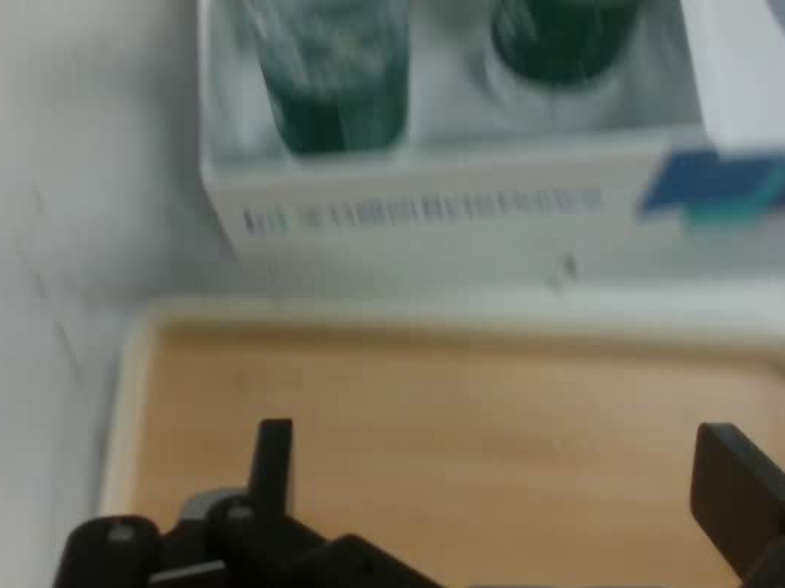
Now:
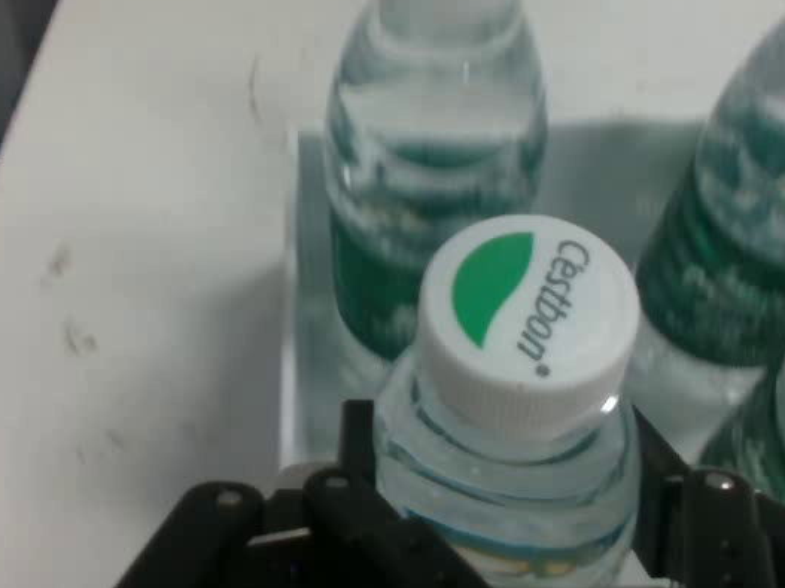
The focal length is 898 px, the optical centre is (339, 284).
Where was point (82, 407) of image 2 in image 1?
[72, 38]
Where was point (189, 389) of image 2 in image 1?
[150, 21]
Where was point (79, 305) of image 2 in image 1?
out of view
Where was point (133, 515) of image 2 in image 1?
[116, 107]
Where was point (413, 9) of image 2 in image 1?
out of view
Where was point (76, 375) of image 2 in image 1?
[65, 17]
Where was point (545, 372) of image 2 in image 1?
out of view
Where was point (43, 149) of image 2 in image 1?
out of view
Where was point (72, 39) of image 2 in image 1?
out of view
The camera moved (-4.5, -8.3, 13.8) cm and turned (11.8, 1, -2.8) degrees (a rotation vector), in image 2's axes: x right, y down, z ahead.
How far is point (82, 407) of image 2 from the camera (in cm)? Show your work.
Same point in image 1: (72, 38)
Lens distortion: small
Without the rotation = (72, 38) rotated by (-11.8, -1, 2.8) degrees = (72, 215)
Shift in y = 215 - 407 = -192 px
Pixels from centre = 215 - 284 = -69 px
Depth = (focal length * move down - pixels from centre * move ahead) / shift = (898 * (-8.3) - (-69) * 13.8) / (-192) = (-7453.4 - (-952.2)) / (-192) = -6501.2 / (-192) = 33.9 cm
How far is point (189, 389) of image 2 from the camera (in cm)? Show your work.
Same point in image 1: (150, 21)
Lens distortion: small
Without the rotation = (150, 21) rotated by (-11.8, -1, 2.8) degrees = (149, 203)
Shift in y = 203 - 389 = -186 px
Pixels from centre = 203 - 284 = -81 px
Depth = (focal length * move down - pixels from centre * move ahead) / shift = (898 * (-8.3) - (-81) * 13.8) / (-186) = (-7453.4 - (-1117.8)) / (-186) = -6335.6 / (-186) = 34.1 cm
